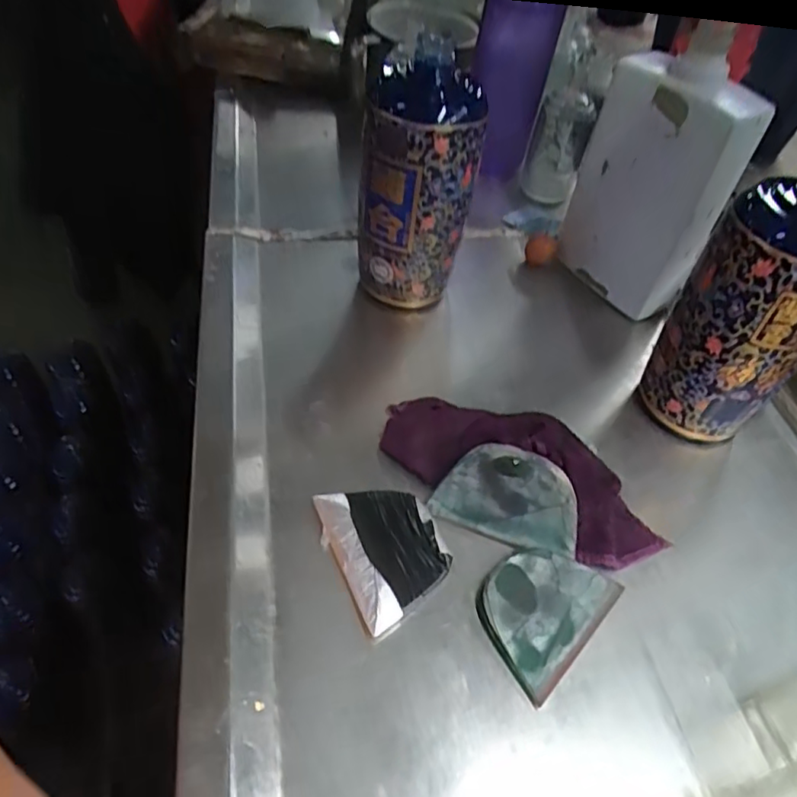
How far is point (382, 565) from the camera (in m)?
0.340
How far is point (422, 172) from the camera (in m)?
0.418
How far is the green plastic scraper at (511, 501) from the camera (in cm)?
36.4
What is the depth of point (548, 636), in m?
0.329
